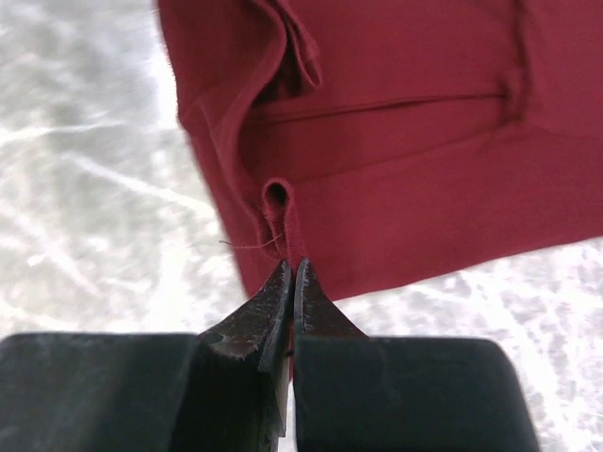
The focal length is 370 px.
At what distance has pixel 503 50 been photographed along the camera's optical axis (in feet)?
0.829

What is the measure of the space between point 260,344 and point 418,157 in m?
0.221

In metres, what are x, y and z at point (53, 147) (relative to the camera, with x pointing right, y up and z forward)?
(-0.180, 0.054, 0.258)

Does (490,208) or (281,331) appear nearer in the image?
(281,331)

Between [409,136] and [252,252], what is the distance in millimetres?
139

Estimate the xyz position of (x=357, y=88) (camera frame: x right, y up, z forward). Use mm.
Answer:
(33, 92, 250)

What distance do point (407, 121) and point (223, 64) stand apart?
0.129m

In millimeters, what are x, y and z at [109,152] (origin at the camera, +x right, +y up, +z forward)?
(-141, 51, 260)

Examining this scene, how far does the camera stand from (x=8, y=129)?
10.04 inches

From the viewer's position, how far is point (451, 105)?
0.259 metres

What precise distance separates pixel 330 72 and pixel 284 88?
3.3 cm

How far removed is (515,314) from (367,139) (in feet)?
0.608

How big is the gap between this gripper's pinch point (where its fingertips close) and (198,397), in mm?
114

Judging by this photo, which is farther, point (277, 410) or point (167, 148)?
point (167, 148)

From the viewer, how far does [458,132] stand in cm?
26.2

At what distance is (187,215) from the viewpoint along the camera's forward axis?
0.270 meters

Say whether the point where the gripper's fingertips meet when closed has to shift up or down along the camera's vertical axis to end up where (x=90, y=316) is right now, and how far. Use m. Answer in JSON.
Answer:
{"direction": "down", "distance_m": 0.053}

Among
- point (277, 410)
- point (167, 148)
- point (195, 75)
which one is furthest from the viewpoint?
point (167, 148)

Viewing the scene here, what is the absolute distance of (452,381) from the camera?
0.031 metres

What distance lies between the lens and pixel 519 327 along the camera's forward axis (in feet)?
0.977

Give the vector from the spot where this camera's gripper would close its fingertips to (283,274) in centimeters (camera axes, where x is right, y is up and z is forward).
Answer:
(-0.3, 0.1, -2.4)

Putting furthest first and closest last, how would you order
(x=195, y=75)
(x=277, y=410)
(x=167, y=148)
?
(x=167, y=148) > (x=195, y=75) > (x=277, y=410)

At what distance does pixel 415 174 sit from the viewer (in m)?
0.264

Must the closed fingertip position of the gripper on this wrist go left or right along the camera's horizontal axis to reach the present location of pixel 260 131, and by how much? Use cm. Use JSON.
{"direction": "left", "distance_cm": 2.7}

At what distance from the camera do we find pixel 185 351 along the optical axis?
3.3 cm

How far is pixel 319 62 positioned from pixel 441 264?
169 millimetres

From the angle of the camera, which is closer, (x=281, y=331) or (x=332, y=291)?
(x=281, y=331)
